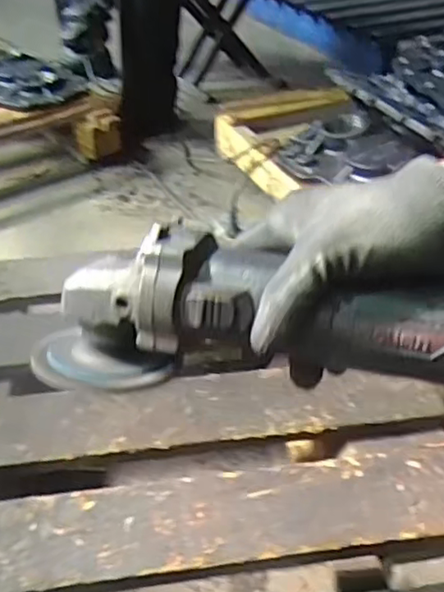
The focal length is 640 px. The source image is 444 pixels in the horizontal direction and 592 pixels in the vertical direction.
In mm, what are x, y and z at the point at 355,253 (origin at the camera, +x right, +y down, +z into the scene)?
(67, -21, 321)

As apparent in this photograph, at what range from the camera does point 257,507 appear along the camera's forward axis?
21.75 inches

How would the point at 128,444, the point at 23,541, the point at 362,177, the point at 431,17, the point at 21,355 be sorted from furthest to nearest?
the point at 431,17
the point at 362,177
the point at 21,355
the point at 128,444
the point at 23,541

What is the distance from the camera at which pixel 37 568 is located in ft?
1.650

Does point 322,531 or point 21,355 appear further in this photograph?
point 21,355

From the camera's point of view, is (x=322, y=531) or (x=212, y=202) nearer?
(x=322, y=531)

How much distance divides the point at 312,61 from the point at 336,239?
1918 mm

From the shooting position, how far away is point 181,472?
75.0 cm

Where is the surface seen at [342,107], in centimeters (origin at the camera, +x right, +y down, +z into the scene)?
(27.5, -43.1, 146.6)

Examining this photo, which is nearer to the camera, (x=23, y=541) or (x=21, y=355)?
(x=23, y=541)

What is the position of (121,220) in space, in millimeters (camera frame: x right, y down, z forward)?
(-196, -147, 1227)

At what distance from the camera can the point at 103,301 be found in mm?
372

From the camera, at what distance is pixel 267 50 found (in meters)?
2.041

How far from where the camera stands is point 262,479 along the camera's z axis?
576mm

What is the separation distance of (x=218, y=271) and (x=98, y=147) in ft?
3.612

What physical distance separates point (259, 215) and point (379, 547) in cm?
87.4

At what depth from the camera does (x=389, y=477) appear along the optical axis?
0.573m

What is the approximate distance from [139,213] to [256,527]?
80.7cm

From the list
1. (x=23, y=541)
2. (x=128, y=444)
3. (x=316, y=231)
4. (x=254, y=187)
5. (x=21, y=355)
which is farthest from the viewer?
(x=254, y=187)

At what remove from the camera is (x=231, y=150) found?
1370mm

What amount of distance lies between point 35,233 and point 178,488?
75.4 cm

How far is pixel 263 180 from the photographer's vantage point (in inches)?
49.51

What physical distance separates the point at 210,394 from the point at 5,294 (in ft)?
1.028
